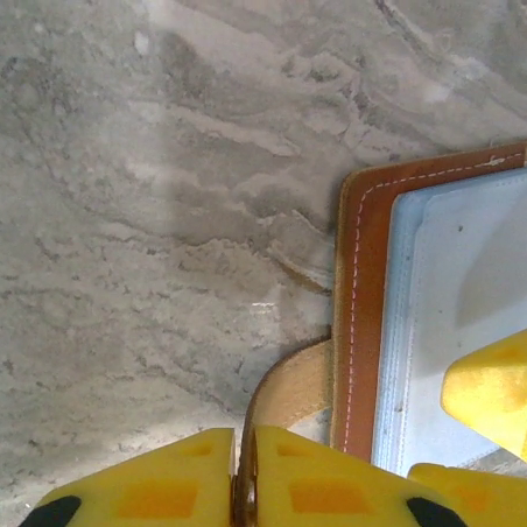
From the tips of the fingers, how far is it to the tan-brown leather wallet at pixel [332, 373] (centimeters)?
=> roughly 3.6 centimetres
